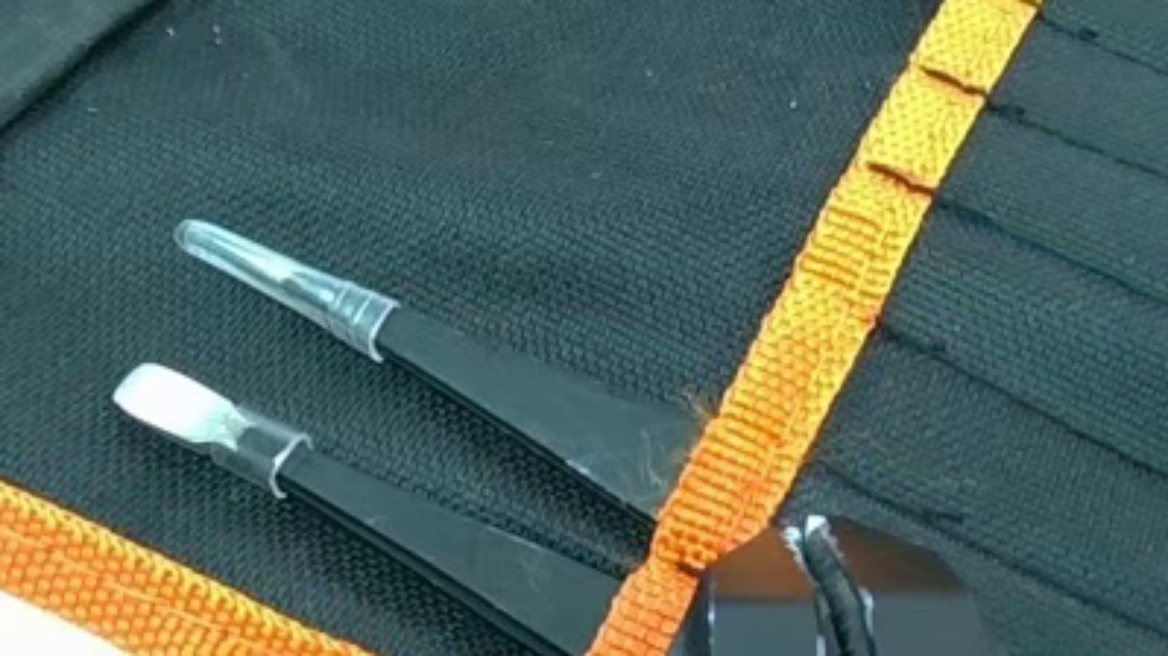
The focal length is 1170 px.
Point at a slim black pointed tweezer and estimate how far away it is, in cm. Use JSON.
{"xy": [525, 587], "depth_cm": 10.3}
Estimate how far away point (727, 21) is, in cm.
13.5
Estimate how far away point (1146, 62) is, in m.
0.133
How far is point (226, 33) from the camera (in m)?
0.133
